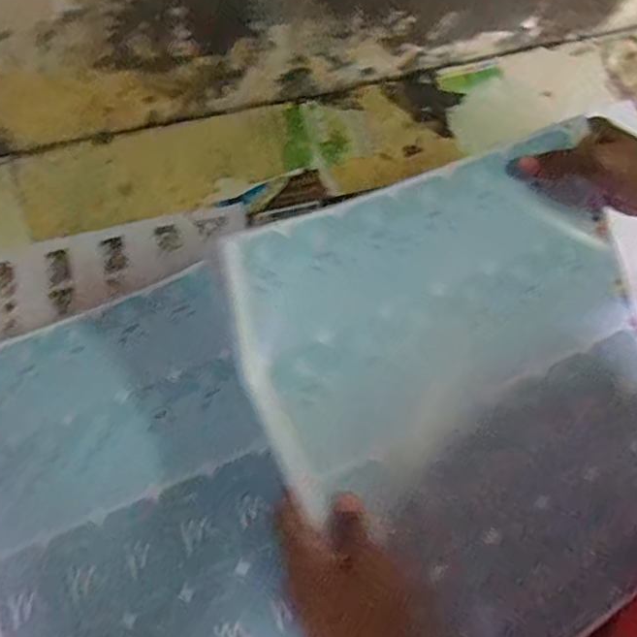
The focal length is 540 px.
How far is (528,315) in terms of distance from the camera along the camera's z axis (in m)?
0.486

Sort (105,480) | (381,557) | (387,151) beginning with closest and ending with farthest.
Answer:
(381,557)
(105,480)
(387,151)

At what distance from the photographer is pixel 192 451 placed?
53.3cm

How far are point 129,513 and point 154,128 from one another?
0.440m

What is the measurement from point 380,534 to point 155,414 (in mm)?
256

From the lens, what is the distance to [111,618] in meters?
0.499

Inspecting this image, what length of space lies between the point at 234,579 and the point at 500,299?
35.4 centimetres

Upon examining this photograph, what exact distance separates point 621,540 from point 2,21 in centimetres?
70.9

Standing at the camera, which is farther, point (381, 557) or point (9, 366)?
point (9, 366)

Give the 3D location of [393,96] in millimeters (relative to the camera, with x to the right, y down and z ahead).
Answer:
(92, -274, 668)

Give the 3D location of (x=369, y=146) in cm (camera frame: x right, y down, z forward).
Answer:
(6.3, -20.9, 65.9)

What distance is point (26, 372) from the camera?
0.547 m

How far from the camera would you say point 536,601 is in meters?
0.426

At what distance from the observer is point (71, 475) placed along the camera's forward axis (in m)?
0.528

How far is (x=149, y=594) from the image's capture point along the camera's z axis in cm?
50.2

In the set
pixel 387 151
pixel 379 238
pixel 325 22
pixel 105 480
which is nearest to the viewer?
pixel 379 238

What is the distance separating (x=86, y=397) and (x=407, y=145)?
1.499ft

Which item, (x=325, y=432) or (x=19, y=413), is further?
(x=19, y=413)

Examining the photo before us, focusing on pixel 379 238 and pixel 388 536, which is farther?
pixel 379 238

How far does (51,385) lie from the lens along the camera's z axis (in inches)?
21.54

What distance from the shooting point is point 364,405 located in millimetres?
437

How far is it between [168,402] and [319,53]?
0.423m

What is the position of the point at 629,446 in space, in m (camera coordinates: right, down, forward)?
(0.282, 0.116, 0.488)
